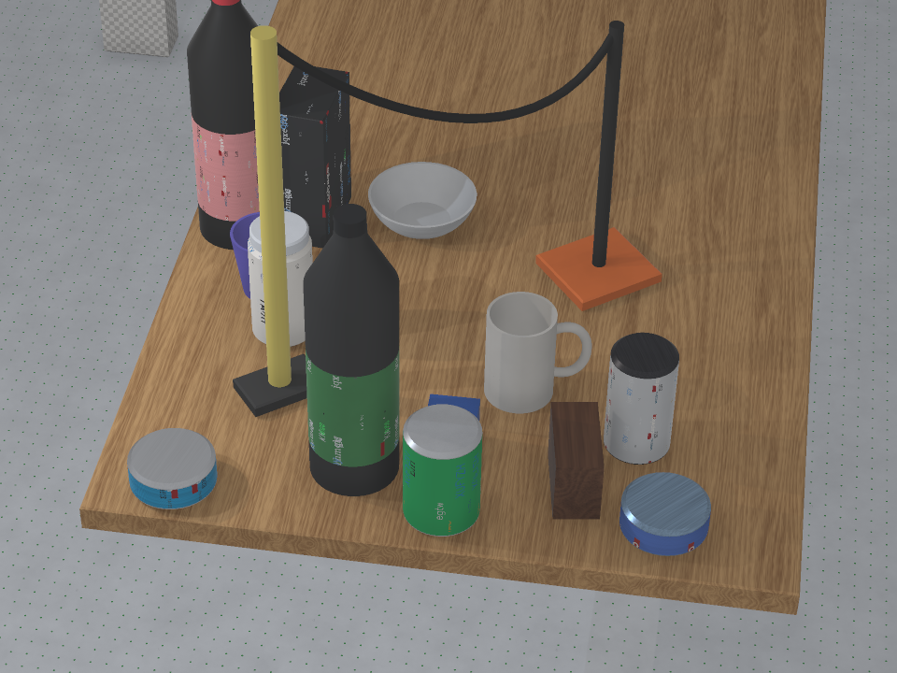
Say the depth of the mug near 525,351. Use a full sentence.
The distance from the camera to the mug near 525,351 is 2.20 metres.

Tell me the distance from the viewpoint to the spot at pixel 586,308. Use a full sentence.
From where the picture was taken, the spot at pixel 586,308 is about 2.37 metres away.

What's the distance to the can near 172,468 from the camera position? Use a full sentence.
By my estimate, the can near 172,468 is 2.13 metres from the camera.

Find out if the box near 315,150 is farther than 1 metre from the camera
(yes/no)
yes

Range to the bottle near 352,360? Use a full sentence.
The z-distance from the camera to the bottle near 352,360 is 2.04 metres.

